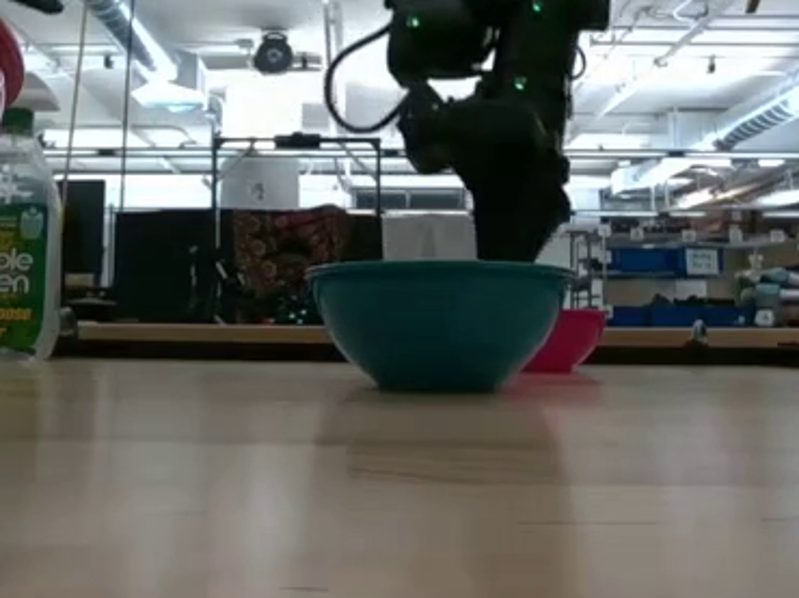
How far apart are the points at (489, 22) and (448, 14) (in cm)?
4.0
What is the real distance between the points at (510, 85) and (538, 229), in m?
0.102
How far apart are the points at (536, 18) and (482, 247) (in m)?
0.163
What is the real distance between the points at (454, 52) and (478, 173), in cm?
11.1
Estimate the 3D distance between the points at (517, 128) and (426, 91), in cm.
10.3
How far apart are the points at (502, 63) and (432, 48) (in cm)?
5.3
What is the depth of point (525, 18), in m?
0.479
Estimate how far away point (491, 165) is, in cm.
43.0
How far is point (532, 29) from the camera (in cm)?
47.4
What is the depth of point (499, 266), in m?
0.442
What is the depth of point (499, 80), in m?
0.477
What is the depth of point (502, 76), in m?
0.477
